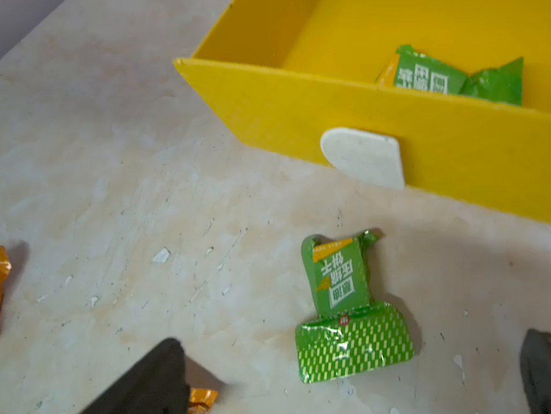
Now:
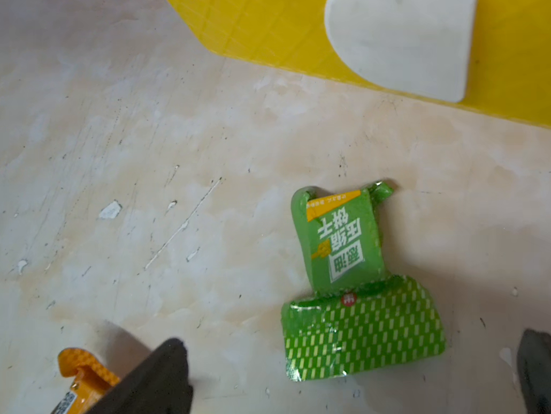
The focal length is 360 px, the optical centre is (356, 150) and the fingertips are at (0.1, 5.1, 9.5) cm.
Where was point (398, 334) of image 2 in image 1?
[380, 345]
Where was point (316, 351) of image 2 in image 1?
[321, 360]
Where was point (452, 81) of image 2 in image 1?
[396, 180]
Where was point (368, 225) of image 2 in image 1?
[358, 265]
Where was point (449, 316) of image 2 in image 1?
[416, 331]
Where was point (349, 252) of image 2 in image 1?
[343, 285]
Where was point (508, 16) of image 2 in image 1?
[422, 148]
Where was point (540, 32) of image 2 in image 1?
[442, 156]
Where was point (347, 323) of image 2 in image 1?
[343, 338]
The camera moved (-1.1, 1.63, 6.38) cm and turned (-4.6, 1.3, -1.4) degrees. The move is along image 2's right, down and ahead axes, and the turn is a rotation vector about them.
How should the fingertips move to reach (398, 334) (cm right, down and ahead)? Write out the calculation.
In image 1: (380, 345)
Lens distortion: small
Without the rotation = (380, 345) rotated by (4.6, -1.3, 1.4) degrees = (367, 309)
Shift in x = 367 - 398 = -31 px
Pixels from centre = 367 - 356 = 11 px
Depth = (focal length * move right - pixels from centre * move ahead) / shift = (360 * (-1.1) - 11 * 6.38) / (-31) = (-396 - 70.18) / (-31) = -466.18 / (-31) = 15.0 cm
Right of the camera ≈ 1.8 cm
Down from the camera ≈ 7.2 cm
Offset = (right, down, depth) - fingertips = (1.8, 7.2, 15.0) - (0.1, 5.1, 9.5) = (1.7, 2.1, 5.5) cm
Would closing now pinch that exact spot? no
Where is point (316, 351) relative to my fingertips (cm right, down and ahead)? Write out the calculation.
In image 1: (321, 360)
Lens distortion: small, but non-square pixels can throw off triangulation
Depth ≈ 15.1 cm
Right of the camera ≈ -1.6 cm
Down from the camera ≈ 7.9 cm
Offset = (right, down, depth) - fingertips = (-1.6, 7.9, 15.1) - (0.1, 5.1, 9.5) = (-1.7, 2.8, 5.6) cm
Would closing now pinch that exact spot? no
